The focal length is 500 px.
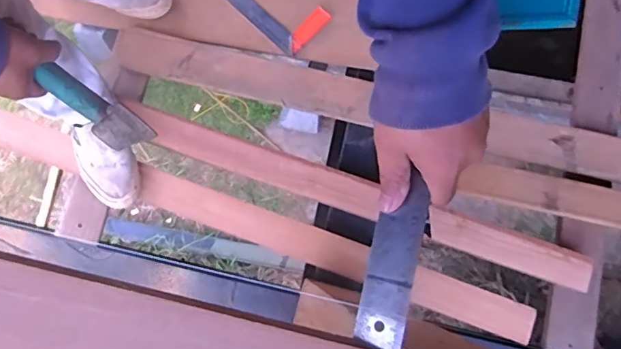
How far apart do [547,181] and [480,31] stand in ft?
2.677

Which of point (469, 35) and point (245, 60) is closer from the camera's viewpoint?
point (469, 35)

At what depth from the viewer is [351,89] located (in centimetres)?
103.4

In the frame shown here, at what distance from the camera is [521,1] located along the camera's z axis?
0.406m

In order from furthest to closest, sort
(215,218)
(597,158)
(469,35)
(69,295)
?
1. (597,158)
2. (215,218)
3. (69,295)
4. (469,35)

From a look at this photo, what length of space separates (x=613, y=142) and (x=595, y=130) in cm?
4.4

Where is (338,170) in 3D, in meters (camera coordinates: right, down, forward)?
(0.051, -0.009, 1.003)

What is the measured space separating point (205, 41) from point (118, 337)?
761 millimetres

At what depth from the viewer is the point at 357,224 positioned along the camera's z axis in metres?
1.013

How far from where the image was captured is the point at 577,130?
3.545 ft

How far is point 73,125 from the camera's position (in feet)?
2.874

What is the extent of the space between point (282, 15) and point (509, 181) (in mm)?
592

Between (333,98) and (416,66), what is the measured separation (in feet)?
2.303

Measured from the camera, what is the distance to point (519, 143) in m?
1.091

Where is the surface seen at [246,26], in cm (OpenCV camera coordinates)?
(-13.7, -31.1, 102.9)

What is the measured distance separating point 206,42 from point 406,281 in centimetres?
76.2

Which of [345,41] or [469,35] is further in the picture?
[345,41]

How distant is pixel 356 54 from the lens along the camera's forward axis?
3.543 feet

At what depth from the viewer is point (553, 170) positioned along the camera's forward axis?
3.554 feet

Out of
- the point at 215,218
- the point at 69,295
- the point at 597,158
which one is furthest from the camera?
the point at 597,158

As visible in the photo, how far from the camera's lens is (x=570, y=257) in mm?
1032

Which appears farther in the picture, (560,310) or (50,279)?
(560,310)

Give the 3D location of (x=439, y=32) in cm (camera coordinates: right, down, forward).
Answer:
(7.9, -8.9, 32.3)
